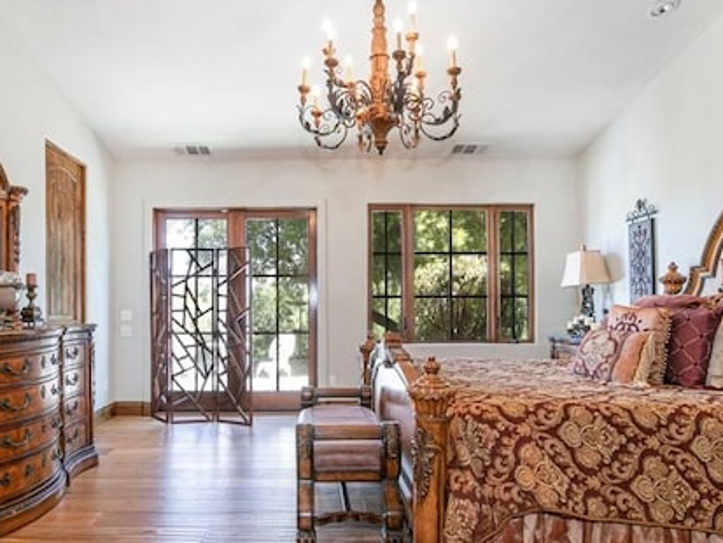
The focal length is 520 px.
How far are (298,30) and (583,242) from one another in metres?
3.64

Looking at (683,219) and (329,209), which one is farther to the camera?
(329,209)

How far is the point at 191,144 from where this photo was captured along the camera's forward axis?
5.12 meters

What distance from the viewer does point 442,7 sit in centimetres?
358

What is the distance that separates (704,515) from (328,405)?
6.73 feet

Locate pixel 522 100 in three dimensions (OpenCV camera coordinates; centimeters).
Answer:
(135, -145, 474)

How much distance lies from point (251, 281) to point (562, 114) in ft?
11.0

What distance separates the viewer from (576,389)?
92.9 inches

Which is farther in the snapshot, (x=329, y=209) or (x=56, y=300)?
(x=329, y=209)

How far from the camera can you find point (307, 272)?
554 centimetres

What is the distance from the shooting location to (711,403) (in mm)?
2112

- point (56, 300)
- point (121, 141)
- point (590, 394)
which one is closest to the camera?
point (590, 394)

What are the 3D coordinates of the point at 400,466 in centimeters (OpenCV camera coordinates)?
(18, 95, 250)

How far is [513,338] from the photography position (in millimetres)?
5651

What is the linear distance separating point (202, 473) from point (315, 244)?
2.74 m

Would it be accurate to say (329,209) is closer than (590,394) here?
No

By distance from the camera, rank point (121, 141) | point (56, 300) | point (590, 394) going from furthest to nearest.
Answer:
point (121, 141)
point (56, 300)
point (590, 394)

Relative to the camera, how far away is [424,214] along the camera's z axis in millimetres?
5688

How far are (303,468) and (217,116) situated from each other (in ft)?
11.2

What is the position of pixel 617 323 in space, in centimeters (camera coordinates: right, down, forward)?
(134, 28, 292)

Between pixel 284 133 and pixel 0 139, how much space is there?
2.40 metres

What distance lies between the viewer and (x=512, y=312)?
18.7ft

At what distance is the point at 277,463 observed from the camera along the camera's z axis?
371 centimetres
